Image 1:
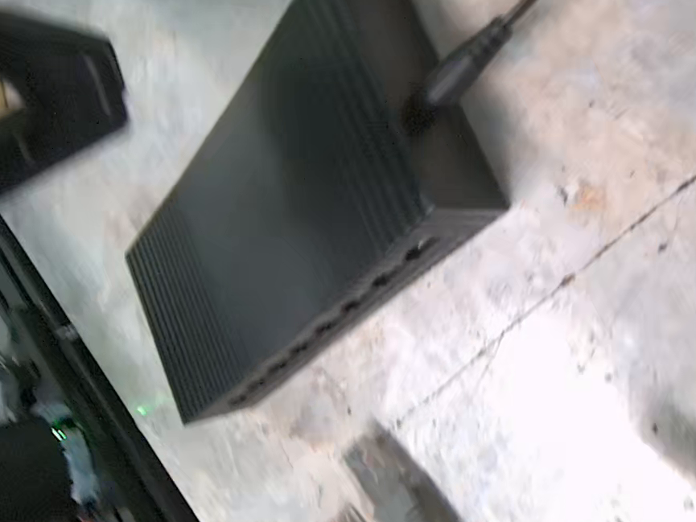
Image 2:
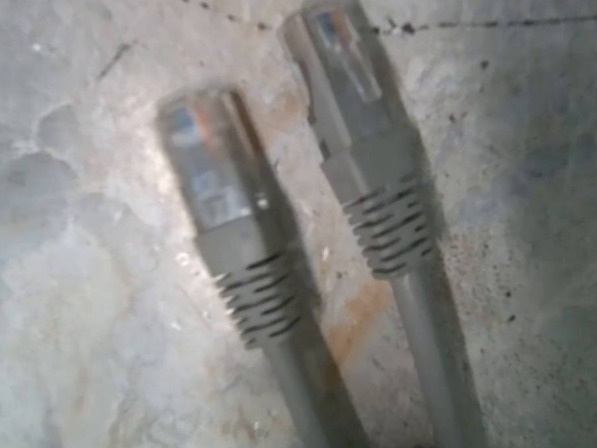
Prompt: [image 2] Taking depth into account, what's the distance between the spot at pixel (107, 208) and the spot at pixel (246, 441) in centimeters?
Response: Around 5.4 centimeters.

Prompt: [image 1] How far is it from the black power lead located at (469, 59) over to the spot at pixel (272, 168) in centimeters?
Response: Around 6.4 centimeters.

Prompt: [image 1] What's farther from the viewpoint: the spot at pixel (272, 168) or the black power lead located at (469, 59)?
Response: The spot at pixel (272, 168).

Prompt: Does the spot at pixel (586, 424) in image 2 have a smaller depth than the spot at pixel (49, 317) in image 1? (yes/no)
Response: Yes.

